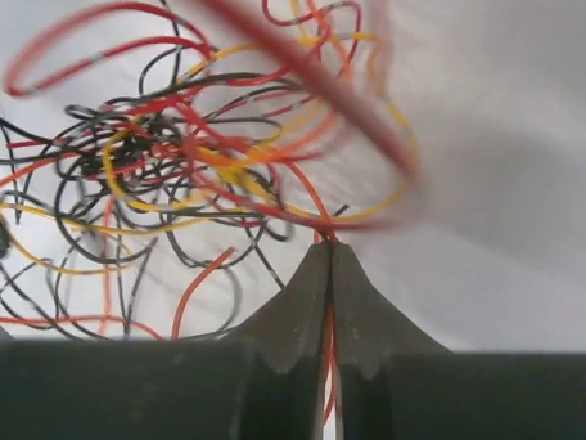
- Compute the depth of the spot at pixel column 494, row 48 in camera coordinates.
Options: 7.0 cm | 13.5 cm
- 13.5 cm
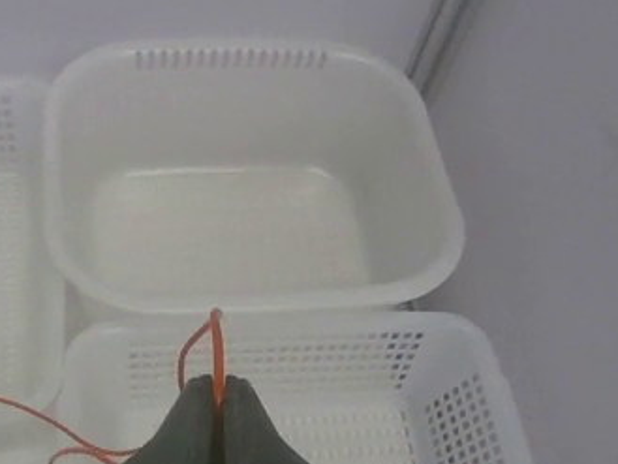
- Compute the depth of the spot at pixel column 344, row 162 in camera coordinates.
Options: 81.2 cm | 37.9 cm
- 81.2 cm
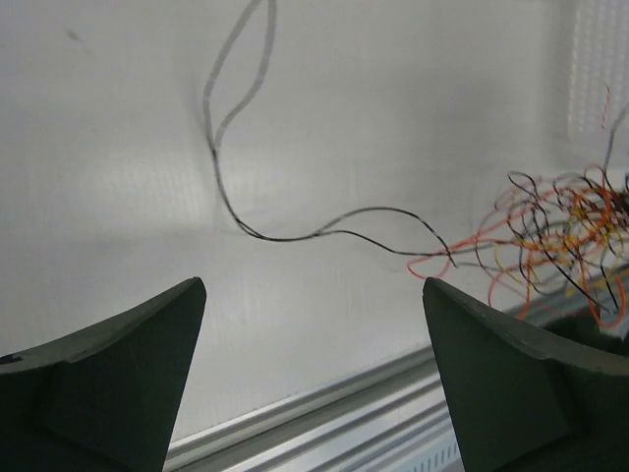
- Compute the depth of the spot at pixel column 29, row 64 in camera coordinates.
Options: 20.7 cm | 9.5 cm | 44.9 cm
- 20.7 cm
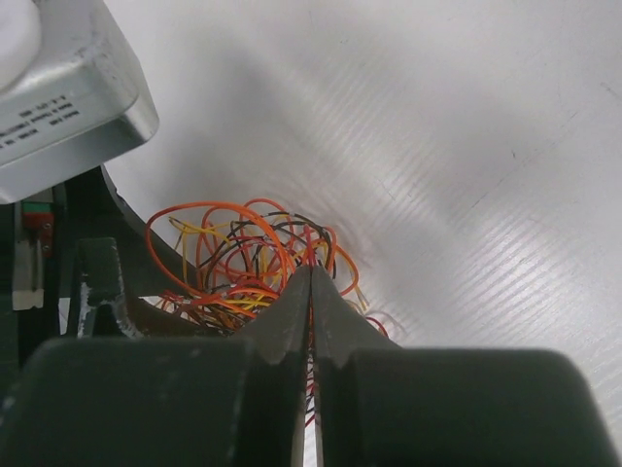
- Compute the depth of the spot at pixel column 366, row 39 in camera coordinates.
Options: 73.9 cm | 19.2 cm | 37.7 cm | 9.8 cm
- 19.2 cm
